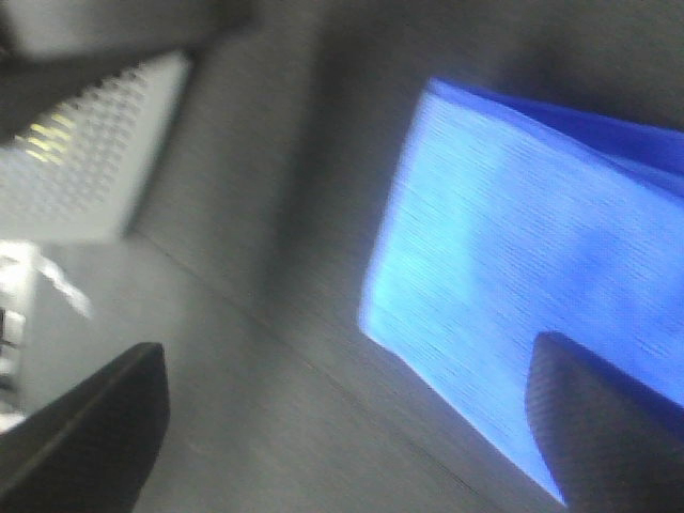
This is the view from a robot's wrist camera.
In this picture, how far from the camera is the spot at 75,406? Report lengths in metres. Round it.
Roughly 0.09 metres.
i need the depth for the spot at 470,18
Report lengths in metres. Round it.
Roughly 0.21 metres.
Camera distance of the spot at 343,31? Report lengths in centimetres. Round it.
Roughly 25 centimetres.
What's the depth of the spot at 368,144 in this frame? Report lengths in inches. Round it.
Roughly 10 inches.
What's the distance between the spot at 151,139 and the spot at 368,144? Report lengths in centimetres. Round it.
Roughly 17 centimetres.
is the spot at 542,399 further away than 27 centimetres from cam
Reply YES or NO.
NO.
